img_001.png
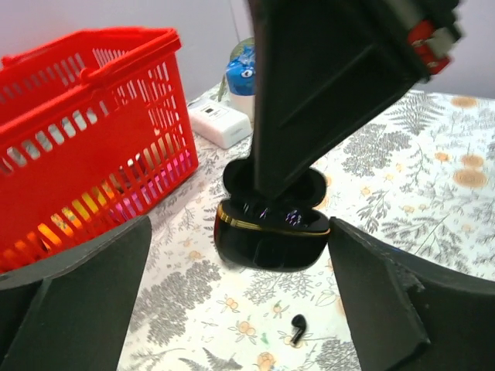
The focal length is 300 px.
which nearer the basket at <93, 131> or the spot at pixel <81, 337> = the spot at pixel <81, 337>
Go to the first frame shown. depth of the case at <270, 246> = 13.2 cm
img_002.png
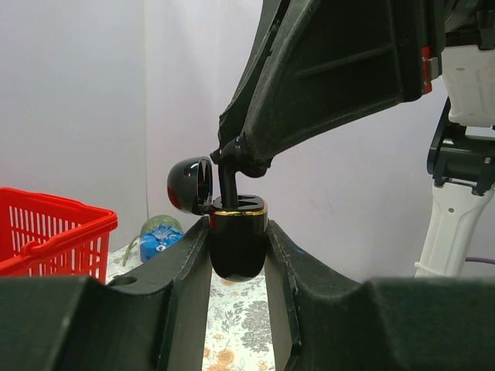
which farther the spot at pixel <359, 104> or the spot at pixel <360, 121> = the spot at pixel <360, 121>
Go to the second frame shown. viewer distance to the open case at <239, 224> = 12.1 cm
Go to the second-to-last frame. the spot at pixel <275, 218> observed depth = 13.6 cm
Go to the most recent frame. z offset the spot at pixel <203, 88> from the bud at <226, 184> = 72.2 cm
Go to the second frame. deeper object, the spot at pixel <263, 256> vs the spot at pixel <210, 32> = the spot at pixel <210, 32>
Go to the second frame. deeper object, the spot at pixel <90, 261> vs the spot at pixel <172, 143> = the spot at pixel <172, 143>
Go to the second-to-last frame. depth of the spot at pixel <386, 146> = 51.4 cm
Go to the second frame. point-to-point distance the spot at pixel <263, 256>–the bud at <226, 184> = 3.5 cm
